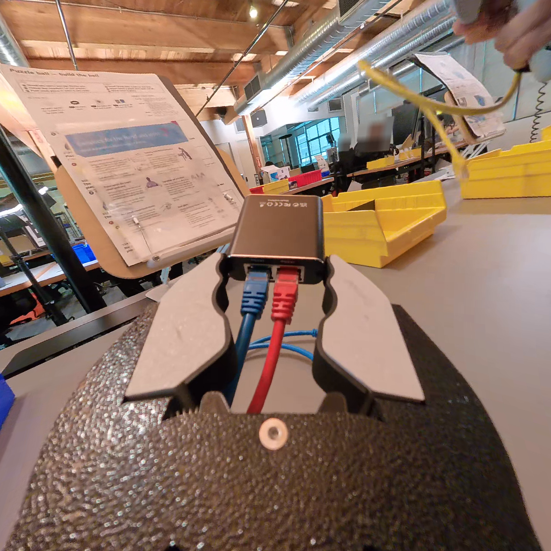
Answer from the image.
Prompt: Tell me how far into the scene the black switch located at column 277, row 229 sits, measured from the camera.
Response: around 5 in

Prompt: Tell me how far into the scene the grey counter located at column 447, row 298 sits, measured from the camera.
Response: around 11 in

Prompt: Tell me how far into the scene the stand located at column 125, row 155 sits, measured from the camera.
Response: around 18 in

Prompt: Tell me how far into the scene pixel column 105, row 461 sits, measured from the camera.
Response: around 2 in

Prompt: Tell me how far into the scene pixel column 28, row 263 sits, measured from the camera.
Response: around 86 in

